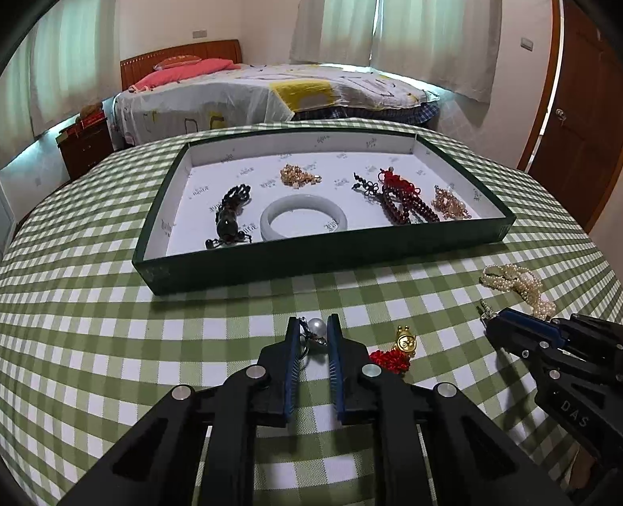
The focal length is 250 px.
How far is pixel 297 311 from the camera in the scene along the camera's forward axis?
0.476ft

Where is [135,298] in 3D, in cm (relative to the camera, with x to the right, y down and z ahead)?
(-12.7, 3.1, 14.1)

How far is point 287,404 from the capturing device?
0.204ft

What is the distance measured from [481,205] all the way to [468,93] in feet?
5.015

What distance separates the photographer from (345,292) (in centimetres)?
15.7

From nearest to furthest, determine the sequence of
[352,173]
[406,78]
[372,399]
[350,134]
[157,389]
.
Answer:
[372,399] < [157,389] < [352,173] < [350,134] < [406,78]

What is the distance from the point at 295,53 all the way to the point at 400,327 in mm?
2366

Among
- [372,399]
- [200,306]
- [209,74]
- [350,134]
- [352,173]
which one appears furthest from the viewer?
[209,74]

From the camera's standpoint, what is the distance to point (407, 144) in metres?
0.329

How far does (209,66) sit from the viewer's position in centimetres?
148.9

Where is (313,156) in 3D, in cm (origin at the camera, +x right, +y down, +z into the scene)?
(0.2, -12.5, 30.0)

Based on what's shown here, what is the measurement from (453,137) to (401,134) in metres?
1.538

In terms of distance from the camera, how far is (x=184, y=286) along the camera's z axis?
0.145m

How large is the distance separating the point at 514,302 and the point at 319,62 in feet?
7.016

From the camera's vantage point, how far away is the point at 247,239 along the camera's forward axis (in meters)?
0.185

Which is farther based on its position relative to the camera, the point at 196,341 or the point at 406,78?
the point at 406,78

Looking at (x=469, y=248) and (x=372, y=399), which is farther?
(x=469, y=248)

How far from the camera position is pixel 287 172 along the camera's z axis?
249 mm

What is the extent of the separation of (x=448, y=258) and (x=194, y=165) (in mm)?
307

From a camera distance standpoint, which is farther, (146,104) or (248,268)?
(146,104)

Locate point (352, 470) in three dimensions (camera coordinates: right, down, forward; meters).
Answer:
(0.019, 0.103, 0.081)

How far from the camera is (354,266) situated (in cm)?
17.2

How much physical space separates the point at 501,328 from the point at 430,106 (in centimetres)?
159.7
